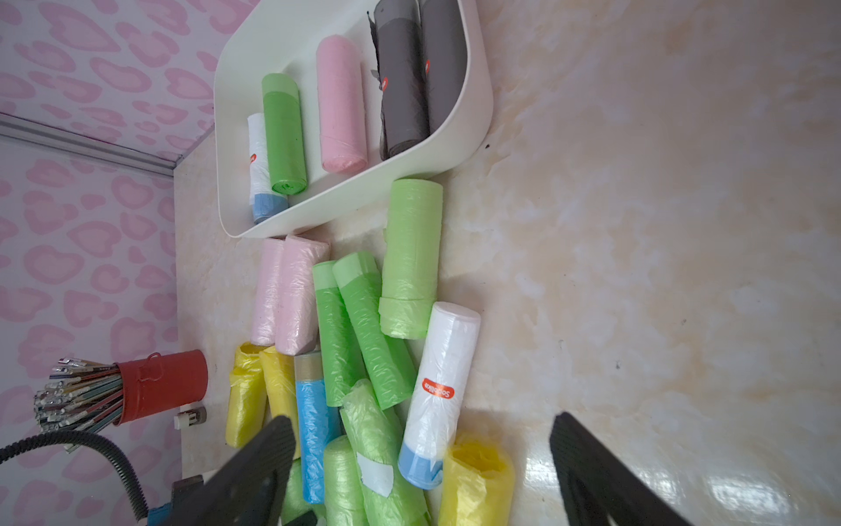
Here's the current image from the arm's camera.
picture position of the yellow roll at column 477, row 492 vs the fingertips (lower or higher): lower
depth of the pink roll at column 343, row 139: 12 inches
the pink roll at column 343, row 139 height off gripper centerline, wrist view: up: 2 inches
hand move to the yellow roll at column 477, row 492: right: 2 inches, down: 6 inches and forward: 3 inches
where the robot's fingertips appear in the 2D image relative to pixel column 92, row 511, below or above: above
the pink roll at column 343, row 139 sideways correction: left: 3 inches
